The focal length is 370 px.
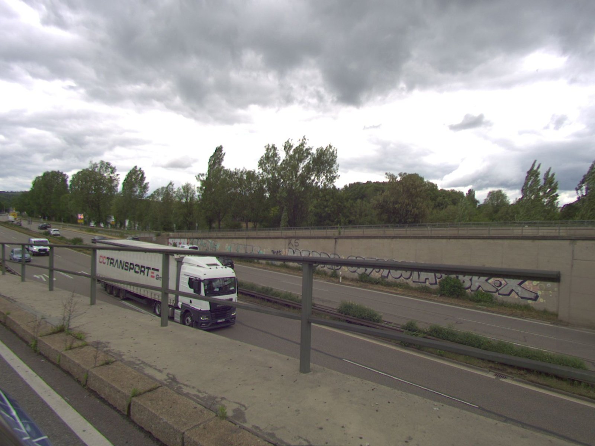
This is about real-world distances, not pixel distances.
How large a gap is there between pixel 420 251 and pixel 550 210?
19.6 metres

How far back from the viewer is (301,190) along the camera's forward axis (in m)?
61.1

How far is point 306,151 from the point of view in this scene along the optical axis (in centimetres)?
6567

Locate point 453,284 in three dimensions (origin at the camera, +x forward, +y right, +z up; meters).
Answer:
(32.22, 13.60, -5.27)

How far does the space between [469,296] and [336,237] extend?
1514cm

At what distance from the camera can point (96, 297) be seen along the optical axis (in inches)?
1129

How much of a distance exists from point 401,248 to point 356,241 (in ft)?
17.2

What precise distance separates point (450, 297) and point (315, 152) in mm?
39253

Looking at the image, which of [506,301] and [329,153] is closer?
[506,301]

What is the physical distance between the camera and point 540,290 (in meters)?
28.4

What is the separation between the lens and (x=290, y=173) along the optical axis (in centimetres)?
6301

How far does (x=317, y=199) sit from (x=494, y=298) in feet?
131

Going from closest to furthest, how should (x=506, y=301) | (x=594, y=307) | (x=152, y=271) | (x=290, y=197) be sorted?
(x=152, y=271), (x=594, y=307), (x=506, y=301), (x=290, y=197)

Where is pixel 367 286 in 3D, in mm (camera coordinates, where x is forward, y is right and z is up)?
(37449, 7103, -6212)

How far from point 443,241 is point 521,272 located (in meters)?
6.67

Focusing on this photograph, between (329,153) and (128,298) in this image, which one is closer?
(128,298)

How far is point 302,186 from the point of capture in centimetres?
6662

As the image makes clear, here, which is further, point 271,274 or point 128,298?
point 271,274

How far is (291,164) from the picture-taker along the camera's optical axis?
71160 millimetres

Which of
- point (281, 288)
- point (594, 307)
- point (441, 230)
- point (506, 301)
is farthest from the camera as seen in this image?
point (441, 230)

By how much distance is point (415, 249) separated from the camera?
1394 inches

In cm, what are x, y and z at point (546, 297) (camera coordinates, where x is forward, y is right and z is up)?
(2818, 1908, -555)

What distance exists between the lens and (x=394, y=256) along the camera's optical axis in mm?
36921
